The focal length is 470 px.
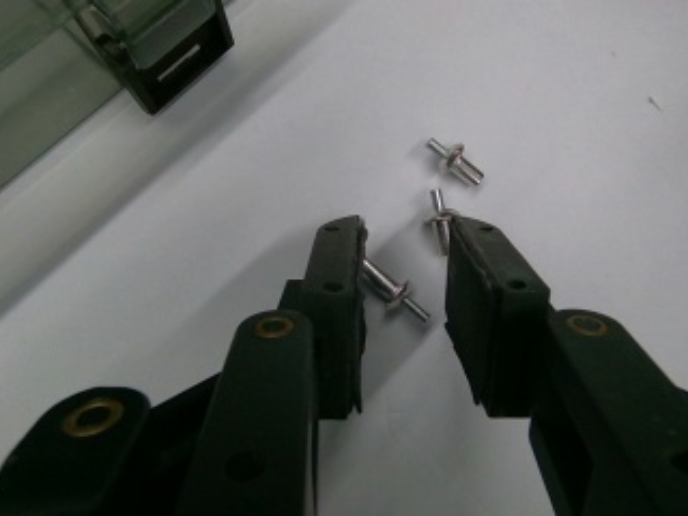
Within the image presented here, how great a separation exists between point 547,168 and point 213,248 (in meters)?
0.090

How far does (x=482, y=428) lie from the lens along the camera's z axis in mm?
113

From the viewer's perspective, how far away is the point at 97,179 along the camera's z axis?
0.112 meters

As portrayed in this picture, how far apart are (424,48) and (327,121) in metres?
0.035

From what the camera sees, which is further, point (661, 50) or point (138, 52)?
point (661, 50)

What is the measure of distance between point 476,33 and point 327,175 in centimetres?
6.0

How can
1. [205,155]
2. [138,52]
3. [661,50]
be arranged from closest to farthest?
1. [138,52]
2. [205,155]
3. [661,50]

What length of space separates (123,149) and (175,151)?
0.012 meters

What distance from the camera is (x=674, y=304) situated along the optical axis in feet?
0.405

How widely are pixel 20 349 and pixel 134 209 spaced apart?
0.038 meters

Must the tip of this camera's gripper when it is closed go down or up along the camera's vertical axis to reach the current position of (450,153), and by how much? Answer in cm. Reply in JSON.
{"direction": "up", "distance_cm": 2.8}

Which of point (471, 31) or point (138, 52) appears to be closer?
point (138, 52)

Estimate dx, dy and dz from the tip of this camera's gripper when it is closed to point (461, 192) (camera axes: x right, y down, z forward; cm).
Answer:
(1.3, -1.9, 1.1)

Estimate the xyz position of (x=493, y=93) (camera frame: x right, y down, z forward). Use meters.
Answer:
(0.042, -0.046, 0.127)

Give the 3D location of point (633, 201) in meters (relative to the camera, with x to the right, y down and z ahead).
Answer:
(0.082, -0.016, 0.127)

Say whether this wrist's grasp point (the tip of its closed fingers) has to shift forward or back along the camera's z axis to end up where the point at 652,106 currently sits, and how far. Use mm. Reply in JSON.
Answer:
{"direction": "forward", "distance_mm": 21}

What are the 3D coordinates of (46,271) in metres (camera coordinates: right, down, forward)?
(-0.066, 0.003, 0.108)

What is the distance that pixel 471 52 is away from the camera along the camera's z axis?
0.419ft

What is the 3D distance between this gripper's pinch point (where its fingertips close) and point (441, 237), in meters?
0.012

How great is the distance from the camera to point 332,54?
0.123 metres

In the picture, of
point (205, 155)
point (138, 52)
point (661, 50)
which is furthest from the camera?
point (661, 50)

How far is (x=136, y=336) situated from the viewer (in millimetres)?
108

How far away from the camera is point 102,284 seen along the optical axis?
0.108 meters

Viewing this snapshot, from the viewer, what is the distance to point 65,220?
4.32 inches

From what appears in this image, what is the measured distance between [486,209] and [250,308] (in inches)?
2.57

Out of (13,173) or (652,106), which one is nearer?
(13,173)

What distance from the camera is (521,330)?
68mm
